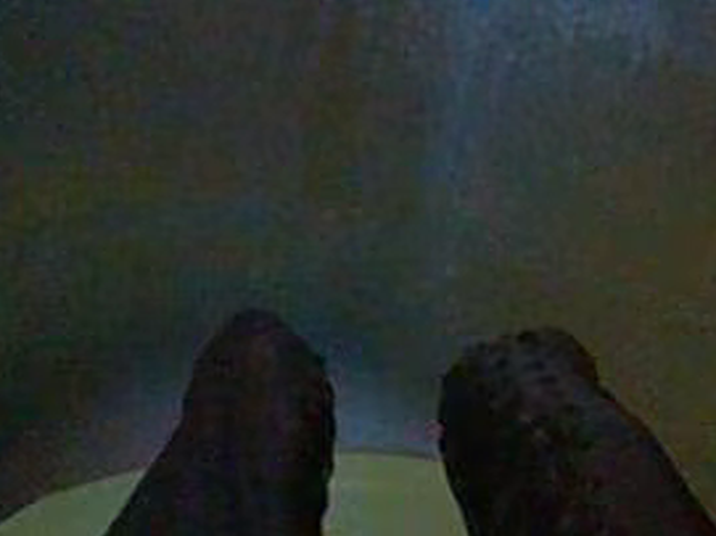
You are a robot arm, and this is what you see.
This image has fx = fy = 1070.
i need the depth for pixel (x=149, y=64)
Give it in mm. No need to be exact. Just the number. 230
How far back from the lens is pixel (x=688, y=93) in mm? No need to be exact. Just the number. 238
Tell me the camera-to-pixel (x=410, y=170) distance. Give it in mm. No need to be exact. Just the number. 259
